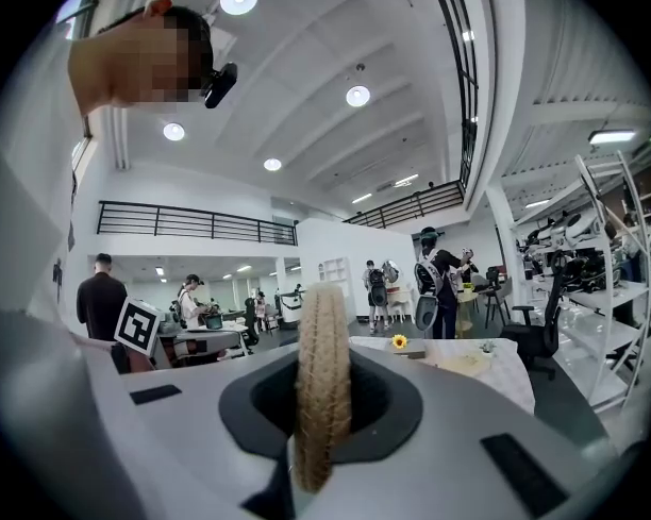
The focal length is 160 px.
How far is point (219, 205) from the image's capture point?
4.274 metres

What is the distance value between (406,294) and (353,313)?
164.0 centimetres

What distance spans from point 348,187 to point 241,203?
5.321 meters

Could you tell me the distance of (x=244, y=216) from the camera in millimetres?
4824

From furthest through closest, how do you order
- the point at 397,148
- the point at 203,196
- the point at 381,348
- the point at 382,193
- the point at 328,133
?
the point at 382,193
the point at 397,148
the point at 328,133
the point at 203,196
the point at 381,348

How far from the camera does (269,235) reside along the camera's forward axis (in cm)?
541.5

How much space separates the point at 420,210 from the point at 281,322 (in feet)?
18.769

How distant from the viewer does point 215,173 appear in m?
4.243

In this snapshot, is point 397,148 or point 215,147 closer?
point 215,147

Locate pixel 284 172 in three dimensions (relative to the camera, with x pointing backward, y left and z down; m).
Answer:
(-6.183, 1.710, -3.646)

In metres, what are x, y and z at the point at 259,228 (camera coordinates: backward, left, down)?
(-5.091, 2.203, -1.064)

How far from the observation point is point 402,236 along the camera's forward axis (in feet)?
12.611

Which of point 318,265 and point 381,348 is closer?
point 381,348

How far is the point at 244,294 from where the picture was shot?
7.803 meters

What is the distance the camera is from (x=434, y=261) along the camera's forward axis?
165.4 centimetres

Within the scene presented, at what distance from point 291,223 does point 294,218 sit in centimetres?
30.1

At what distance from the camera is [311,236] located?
215.52 inches

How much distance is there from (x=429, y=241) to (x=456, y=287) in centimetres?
68.8

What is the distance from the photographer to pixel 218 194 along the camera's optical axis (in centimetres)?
428.3

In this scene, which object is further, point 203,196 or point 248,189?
point 248,189

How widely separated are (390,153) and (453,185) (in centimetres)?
297.9

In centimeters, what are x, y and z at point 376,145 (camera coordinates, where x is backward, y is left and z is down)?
(-535.3, -193.9, -446.5)

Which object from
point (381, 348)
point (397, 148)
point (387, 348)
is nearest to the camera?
point (387, 348)
